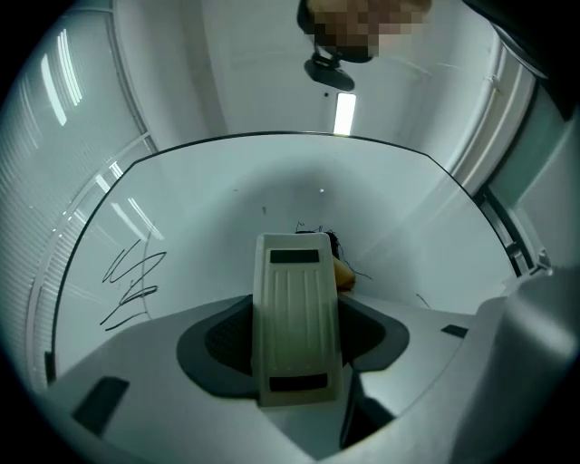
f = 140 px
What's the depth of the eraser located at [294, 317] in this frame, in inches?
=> It's roughly 2.8 inches from the lens.
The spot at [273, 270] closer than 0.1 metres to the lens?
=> Yes
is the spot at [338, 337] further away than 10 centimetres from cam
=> No
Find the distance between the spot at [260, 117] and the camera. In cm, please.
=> Estimated at 137.5 centimetres.
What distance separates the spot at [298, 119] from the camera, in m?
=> Looks like 1.433 metres.
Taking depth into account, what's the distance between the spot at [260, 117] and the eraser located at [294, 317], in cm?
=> About 197.1 centimetres.
